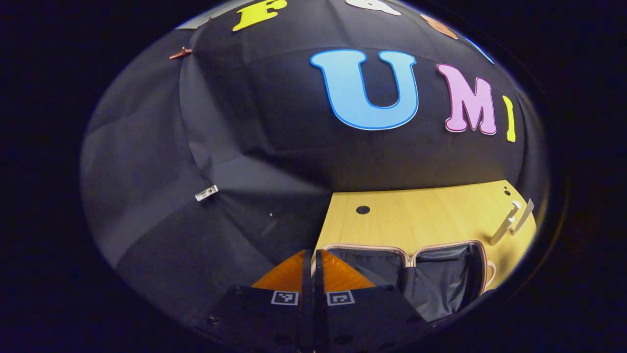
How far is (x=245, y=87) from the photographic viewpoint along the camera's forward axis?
0.411 meters

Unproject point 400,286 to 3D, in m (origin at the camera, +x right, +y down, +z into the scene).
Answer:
(0.187, 0.267, 0.235)

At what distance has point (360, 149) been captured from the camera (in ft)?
1.719

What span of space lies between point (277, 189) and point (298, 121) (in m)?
0.331

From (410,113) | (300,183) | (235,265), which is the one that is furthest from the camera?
(300,183)

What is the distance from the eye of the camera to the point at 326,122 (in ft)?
1.531

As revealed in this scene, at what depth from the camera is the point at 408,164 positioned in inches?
20.78

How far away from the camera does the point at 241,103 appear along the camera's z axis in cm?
45.3

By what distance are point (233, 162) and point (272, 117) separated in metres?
0.246

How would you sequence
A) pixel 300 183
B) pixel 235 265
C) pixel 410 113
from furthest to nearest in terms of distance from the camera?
1. pixel 300 183
2. pixel 235 265
3. pixel 410 113

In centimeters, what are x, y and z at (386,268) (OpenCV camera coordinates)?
(16.7, 23.9, 29.6)

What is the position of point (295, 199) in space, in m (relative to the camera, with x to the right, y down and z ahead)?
(-0.098, 0.103, 0.726)

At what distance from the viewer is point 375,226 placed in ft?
1.697

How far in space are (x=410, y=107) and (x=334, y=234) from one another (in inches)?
21.39

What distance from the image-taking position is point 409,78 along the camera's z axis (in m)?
0.319

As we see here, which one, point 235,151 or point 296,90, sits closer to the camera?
point 296,90

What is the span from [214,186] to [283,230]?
398mm

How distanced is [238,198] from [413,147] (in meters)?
0.681

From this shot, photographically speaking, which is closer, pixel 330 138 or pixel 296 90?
pixel 296 90

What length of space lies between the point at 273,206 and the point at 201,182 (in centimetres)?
33.0

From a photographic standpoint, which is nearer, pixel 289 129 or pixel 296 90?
pixel 296 90

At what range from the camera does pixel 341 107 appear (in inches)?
16.44

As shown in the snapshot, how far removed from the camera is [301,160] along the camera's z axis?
0.598 m
